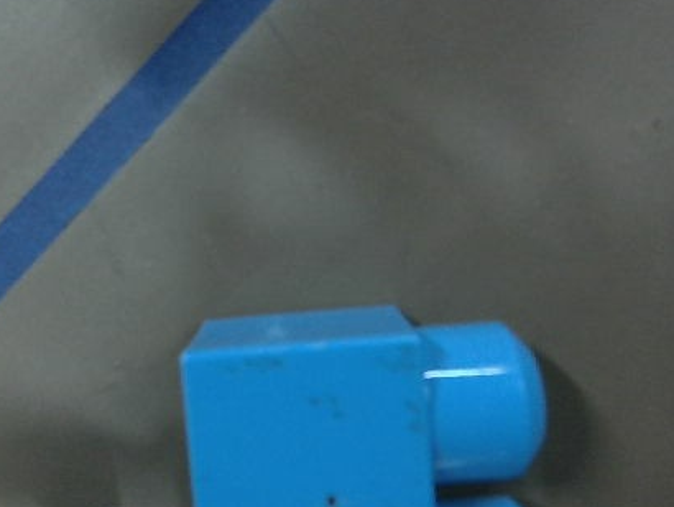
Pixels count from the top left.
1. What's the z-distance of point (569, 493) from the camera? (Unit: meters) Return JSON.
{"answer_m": 0.153}
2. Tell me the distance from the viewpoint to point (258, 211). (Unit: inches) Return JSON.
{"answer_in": 5.8}
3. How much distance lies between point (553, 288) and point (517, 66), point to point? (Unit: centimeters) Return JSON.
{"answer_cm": 4.3}
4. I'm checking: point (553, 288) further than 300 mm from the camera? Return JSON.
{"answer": false}
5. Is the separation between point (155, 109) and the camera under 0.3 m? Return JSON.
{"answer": true}
